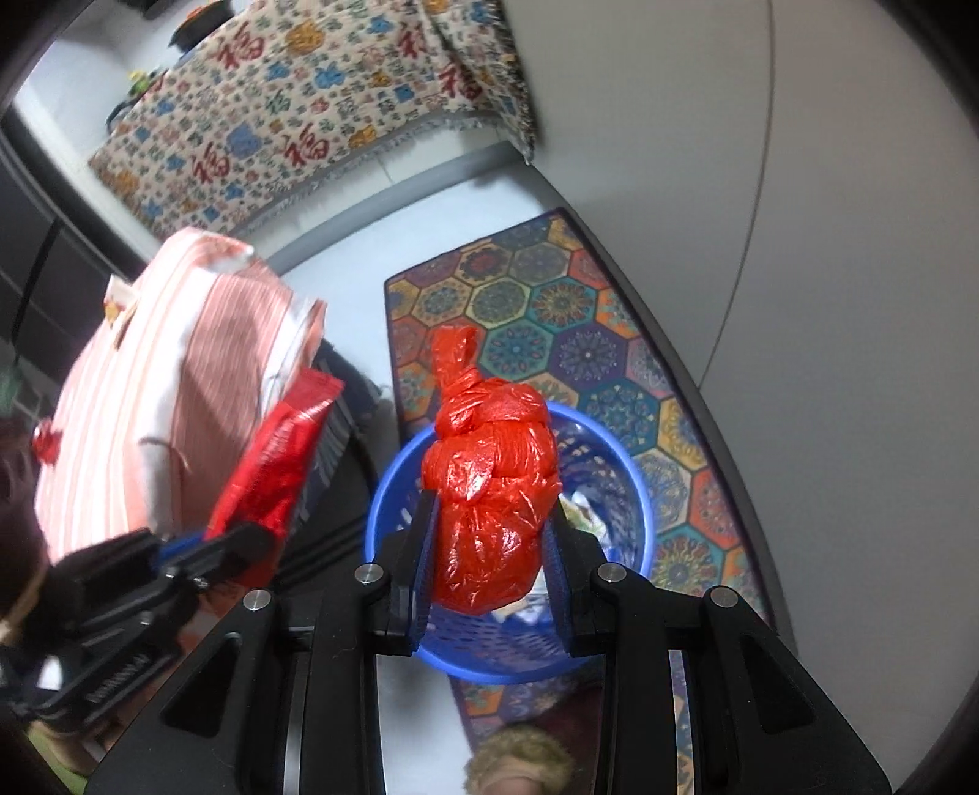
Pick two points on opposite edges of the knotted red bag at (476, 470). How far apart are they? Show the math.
Actual size ≈ 4.4 cm
Edge pixels: (421, 470), (558, 470)
Size in the image = 558 − 421 = 137 px
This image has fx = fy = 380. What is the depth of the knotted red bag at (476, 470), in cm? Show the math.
Distance = focal length × actual size / size in the image = 380 × 4.4 / 137 = 12.2 cm
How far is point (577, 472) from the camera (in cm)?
42.5
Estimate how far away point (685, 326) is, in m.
0.414
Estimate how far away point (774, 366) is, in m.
0.252
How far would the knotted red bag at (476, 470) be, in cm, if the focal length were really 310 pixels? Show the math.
Distance = focal length × actual size / size in the image = 310 × 4.4 / 137 = 10.0 cm
